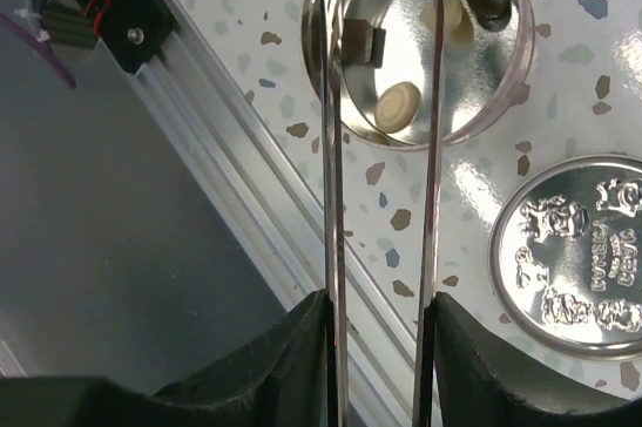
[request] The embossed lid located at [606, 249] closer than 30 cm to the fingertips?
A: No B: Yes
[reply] B
